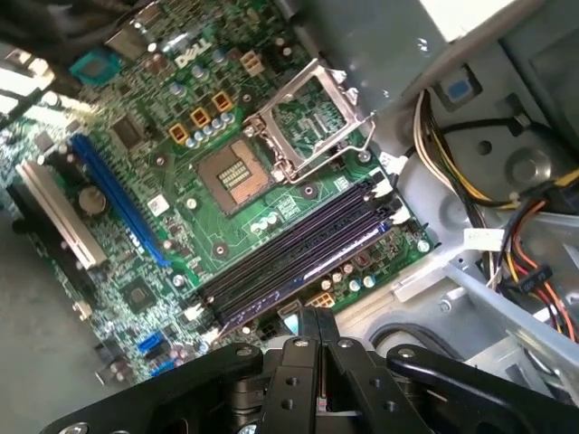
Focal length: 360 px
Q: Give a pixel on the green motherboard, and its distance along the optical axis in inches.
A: column 173, row 154, 9.8 inches
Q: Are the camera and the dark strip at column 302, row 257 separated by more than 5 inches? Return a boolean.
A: True
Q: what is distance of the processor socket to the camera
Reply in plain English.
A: I'd estimate 9.4 inches.
